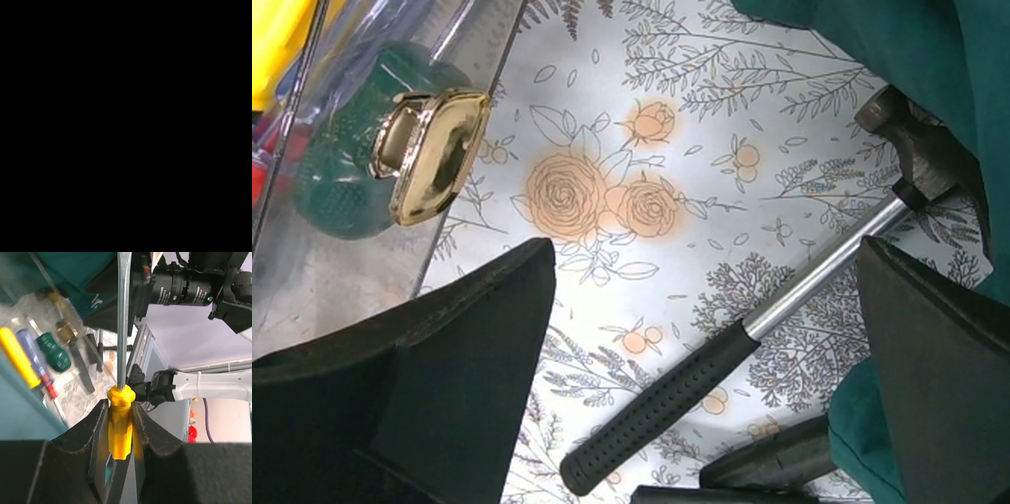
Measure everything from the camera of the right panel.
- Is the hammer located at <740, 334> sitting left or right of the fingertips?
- right
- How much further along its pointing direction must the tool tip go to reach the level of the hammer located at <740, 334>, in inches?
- 1.2 in
